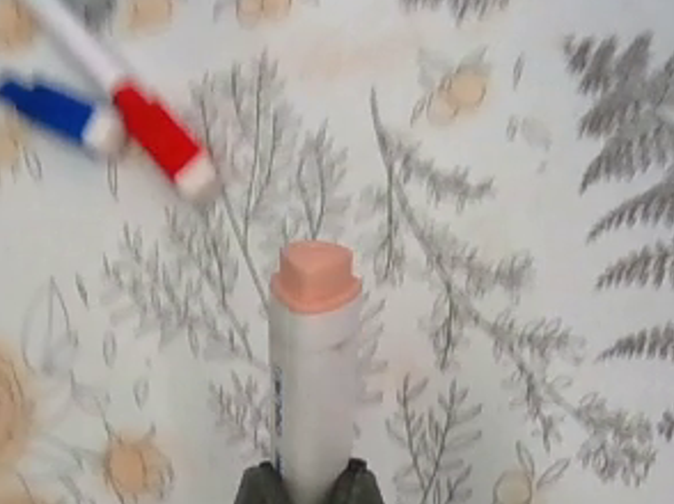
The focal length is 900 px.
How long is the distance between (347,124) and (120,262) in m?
0.073

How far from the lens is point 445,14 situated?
0.824 feet

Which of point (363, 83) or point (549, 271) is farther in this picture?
point (363, 83)

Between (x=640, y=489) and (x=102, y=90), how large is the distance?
17.9 cm

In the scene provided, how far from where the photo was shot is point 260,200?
0.812ft

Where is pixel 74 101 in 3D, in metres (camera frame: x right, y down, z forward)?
(-0.072, -0.040, 0.252)

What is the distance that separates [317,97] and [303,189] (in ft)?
0.085

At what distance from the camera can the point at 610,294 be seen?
22.4 cm

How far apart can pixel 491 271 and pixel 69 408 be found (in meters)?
0.119

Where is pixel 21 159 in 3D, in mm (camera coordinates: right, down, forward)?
(-91, -26, 265)

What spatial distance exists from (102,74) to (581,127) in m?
0.130

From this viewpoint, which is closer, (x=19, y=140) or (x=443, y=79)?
(x=443, y=79)

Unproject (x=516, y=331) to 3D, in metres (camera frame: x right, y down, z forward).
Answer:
(0.045, 0.020, 0.226)

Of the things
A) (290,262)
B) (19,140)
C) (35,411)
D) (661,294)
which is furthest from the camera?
(19,140)

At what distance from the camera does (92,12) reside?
0.268 meters

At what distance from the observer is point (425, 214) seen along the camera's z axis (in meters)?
0.238

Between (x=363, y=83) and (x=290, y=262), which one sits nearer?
(x=290, y=262)

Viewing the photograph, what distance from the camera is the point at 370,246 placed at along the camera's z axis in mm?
238

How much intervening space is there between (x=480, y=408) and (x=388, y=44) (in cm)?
10.1

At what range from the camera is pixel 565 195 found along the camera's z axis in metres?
0.232

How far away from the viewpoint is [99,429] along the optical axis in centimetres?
24.0

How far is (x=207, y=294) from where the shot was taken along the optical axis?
0.244m

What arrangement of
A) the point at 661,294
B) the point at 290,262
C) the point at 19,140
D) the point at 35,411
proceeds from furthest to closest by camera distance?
the point at 19,140 > the point at 35,411 > the point at 661,294 > the point at 290,262
